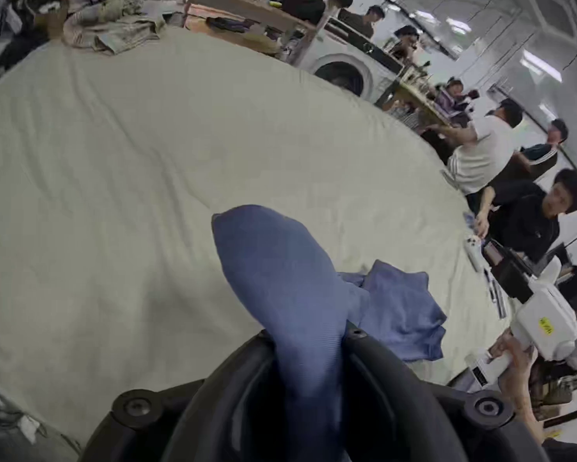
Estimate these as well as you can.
Measured from the camera, the spot at (413, 257) is 42.8 centimeters away.
Between the spot at (358, 123) and the spot at (257, 119), the one that lies farther from the camera is the spot at (358, 123).
From where the picture was taken, the spot at (174, 47) is about 46.6 centimeters away.
